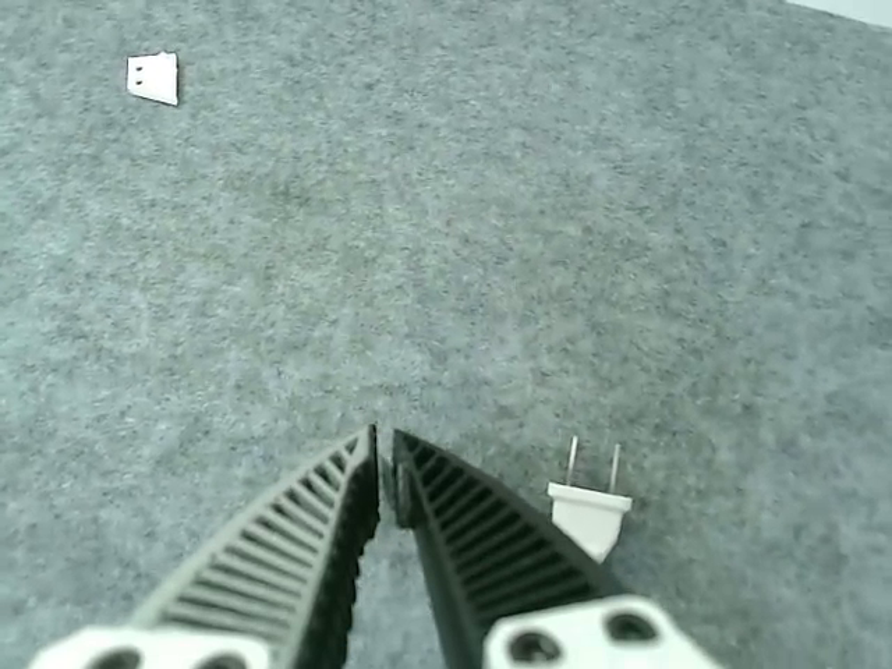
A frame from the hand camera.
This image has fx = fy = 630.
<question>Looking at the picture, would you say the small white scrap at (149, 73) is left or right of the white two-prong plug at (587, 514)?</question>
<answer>Left.</answer>
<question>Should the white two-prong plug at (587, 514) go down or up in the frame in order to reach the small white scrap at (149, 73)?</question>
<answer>Up.</answer>
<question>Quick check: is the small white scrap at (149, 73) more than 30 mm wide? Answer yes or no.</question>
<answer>No.</answer>
